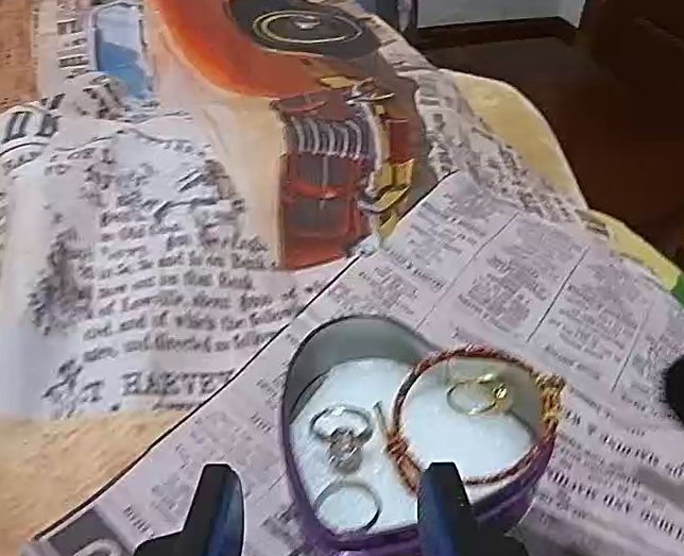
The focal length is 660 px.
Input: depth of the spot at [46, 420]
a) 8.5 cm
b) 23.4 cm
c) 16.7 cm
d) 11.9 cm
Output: b
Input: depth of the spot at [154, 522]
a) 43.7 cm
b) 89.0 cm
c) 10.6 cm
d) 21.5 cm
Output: d
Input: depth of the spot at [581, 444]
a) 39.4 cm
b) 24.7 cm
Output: b
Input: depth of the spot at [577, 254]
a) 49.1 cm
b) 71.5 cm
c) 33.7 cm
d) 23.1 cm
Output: c
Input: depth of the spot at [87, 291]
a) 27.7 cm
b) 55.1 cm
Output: a
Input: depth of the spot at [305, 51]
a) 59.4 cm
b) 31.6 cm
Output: a
